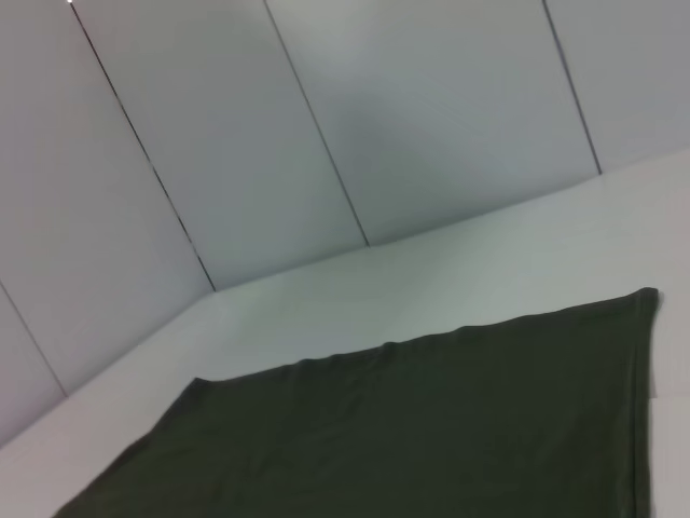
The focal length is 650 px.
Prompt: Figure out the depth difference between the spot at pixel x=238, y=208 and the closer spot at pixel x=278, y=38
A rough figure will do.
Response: Roughly 18 cm farther from the camera.

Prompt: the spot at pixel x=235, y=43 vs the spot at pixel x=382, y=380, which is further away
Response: The spot at pixel x=235, y=43 is further away.

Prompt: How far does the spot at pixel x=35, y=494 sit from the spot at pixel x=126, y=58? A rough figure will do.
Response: Around 81 cm, point to point.

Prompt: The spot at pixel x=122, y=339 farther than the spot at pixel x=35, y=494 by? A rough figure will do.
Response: It's 46 cm farther away.

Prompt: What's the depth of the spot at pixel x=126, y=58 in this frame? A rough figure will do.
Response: 122 cm from the camera.

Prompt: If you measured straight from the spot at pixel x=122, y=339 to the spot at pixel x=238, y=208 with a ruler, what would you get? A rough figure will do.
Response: Best guess: 32 cm.

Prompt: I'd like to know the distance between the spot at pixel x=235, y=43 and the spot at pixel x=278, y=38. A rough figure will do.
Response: I get 9 cm.

